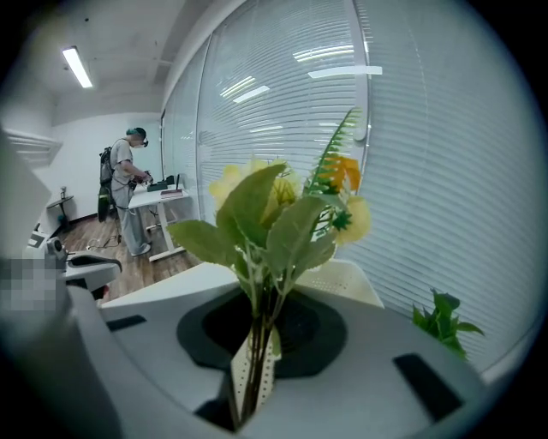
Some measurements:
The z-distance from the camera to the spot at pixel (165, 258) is fifty inches.
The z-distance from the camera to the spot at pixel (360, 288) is nine inches.
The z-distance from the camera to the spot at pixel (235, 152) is twenty-three inches.
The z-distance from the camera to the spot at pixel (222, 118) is twenty-three inches.
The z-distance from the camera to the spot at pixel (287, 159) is sixteen inches.
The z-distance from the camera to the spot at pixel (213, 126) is twenty-six inches.
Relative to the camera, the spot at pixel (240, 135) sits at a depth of twenty-one inches.
